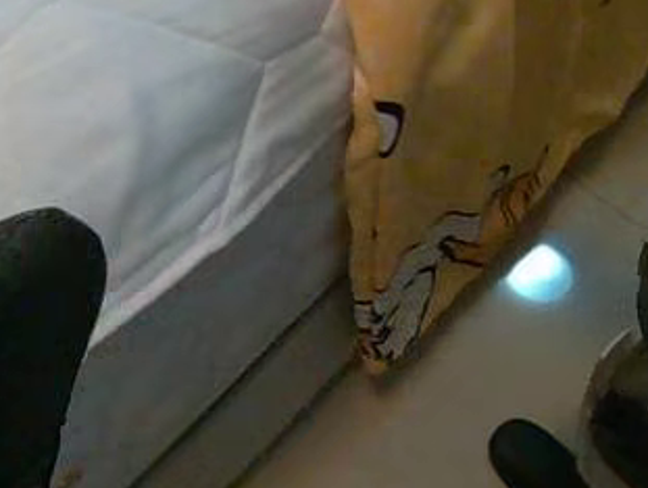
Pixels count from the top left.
the spot at (198,38)/the spot at (424,370) farther from lens ... spot at (424,370)
the spot at (194,182)/the spot at (646,119) farther from lens ... spot at (646,119)
the spot at (90,434)/the spot at (326,284) farther from lens ... spot at (326,284)
the spot at (415,138) distance from viewpoint (inches) ... 17.5
3D distance between the spot at (646,119) and the spot at (198,38) (inches) ... 30.2
